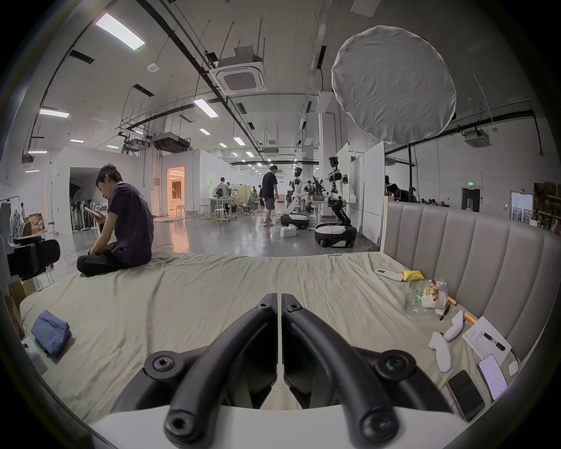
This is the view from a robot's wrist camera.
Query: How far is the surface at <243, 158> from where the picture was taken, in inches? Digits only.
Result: 283.8
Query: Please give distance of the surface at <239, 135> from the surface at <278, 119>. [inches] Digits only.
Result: 75.4
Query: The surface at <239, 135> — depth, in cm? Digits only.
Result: 677.1
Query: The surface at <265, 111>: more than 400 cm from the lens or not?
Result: yes
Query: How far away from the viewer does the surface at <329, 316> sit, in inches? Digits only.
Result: 18.1
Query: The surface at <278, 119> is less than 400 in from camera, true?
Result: yes
